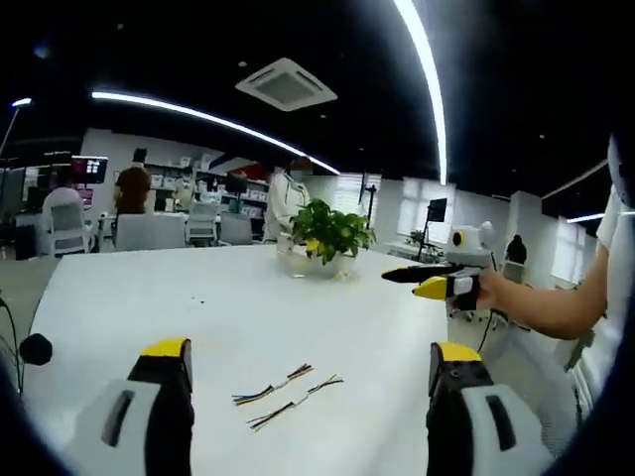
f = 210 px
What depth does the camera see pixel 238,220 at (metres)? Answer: 2.858 metres.
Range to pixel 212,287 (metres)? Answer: 0.598 metres.
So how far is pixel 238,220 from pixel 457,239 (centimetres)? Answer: 291.1 centimetres.
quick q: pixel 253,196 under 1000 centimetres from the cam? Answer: Yes.
